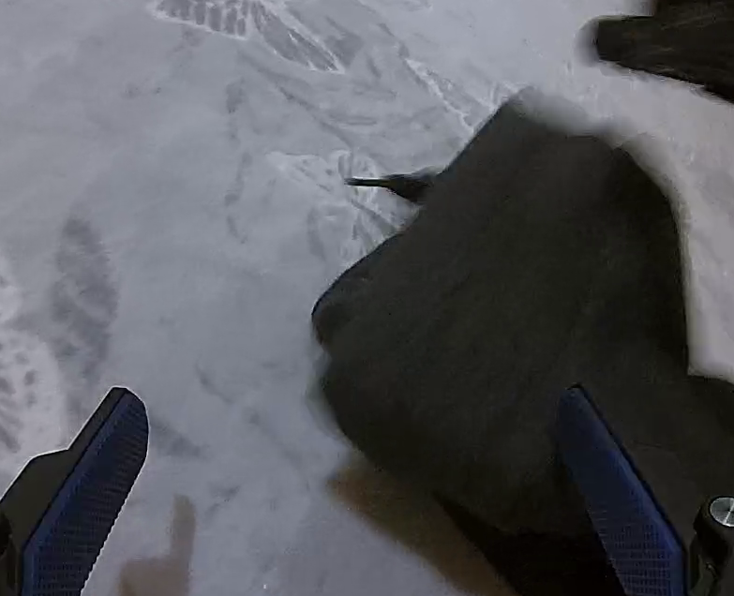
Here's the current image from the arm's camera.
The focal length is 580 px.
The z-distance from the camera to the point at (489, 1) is 19.3 inches.
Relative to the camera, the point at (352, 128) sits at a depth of 10.6 inches.
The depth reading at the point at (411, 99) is 12.3 inches.
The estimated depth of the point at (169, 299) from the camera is 6.9 inches.
